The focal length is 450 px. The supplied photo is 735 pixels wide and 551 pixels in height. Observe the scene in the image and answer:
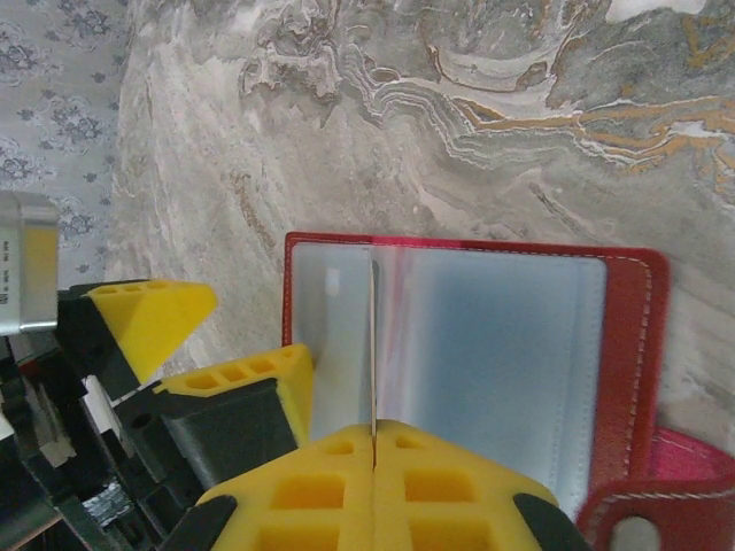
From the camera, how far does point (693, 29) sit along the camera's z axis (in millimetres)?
101

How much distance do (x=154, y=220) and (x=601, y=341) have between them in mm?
376

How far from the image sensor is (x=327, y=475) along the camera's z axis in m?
0.071

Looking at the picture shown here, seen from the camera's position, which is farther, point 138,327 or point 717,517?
point 138,327

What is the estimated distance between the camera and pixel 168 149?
363 millimetres

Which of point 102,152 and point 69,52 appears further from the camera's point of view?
point 102,152

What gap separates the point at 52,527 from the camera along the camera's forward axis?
0.157m

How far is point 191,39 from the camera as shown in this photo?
329mm

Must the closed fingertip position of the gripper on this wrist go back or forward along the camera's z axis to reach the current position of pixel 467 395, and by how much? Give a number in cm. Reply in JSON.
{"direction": "forward", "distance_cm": 4.6}

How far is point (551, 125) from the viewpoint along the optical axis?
12.5 cm

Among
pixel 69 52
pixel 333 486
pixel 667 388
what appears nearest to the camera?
pixel 333 486

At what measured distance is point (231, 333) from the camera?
0.274 m

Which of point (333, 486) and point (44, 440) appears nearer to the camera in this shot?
point (333, 486)

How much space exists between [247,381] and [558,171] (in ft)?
0.396

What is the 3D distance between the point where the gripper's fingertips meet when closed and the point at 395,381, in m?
0.071

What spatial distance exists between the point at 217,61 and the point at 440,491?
304 millimetres

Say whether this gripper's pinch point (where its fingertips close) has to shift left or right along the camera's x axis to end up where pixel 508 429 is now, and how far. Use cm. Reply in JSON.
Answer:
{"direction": "right", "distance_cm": 3.9}

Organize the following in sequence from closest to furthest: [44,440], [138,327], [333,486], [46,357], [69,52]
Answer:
[333,486] → [44,440] → [46,357] → [138,327] → [69,52]

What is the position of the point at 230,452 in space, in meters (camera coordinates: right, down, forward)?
(-0.045, 0.058, 0.146)

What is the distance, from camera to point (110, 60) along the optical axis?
0.514 metres

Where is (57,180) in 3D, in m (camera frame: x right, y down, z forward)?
(-0.364, -0.112, 0.519)

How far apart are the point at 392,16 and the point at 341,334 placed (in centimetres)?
12.8

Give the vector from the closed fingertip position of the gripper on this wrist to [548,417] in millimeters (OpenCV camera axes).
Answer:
(48, 3, 28)

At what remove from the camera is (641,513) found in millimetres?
92

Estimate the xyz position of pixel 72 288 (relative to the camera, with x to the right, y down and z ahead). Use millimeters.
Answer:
(-152, 7, 228)

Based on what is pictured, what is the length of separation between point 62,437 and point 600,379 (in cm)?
16.0

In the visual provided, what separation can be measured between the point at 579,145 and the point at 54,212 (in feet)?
0.520
